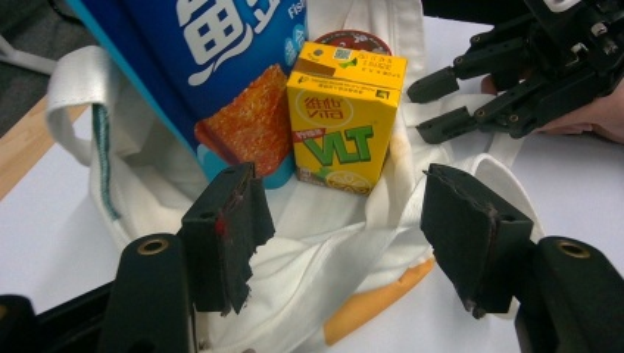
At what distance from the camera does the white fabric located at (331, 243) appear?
0.158 m.
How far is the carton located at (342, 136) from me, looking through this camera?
0.203 m.
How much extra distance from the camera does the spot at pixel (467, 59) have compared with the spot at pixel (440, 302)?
0.041 m.
